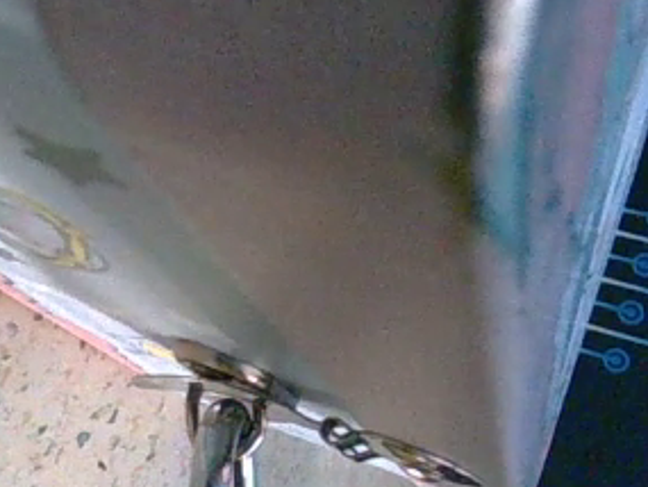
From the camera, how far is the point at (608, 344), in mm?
673 millimeters.
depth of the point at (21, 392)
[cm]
13.7 centimeters.
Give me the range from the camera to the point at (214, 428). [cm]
10.3 centimeters.
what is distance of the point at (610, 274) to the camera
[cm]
68.6 centimeters.
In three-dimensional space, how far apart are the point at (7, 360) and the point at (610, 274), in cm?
61.2 centimeters.
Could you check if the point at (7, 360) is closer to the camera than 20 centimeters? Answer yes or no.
Yes.
